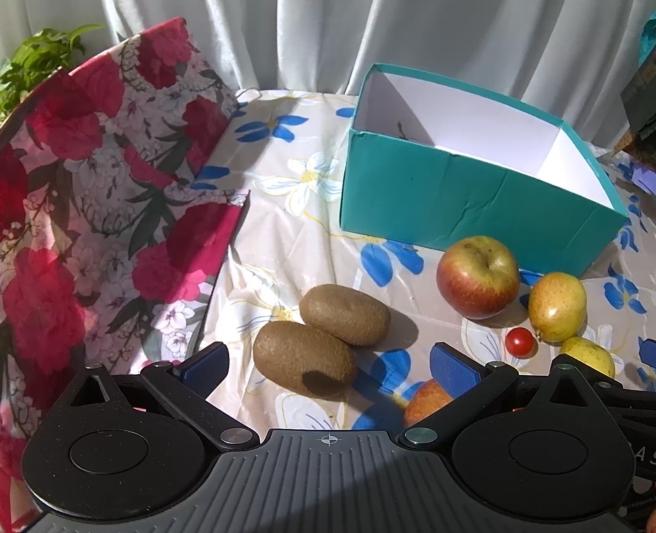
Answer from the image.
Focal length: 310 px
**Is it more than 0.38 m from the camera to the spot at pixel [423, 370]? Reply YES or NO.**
NO

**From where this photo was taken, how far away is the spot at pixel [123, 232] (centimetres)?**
approximately 26.8 cm

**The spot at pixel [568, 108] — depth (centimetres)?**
approximately 45.3 cm

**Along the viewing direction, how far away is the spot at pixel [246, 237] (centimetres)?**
approximately 29.5 cm

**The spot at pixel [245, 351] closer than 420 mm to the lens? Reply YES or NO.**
YES

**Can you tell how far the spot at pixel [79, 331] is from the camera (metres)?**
approximately 0.212 m

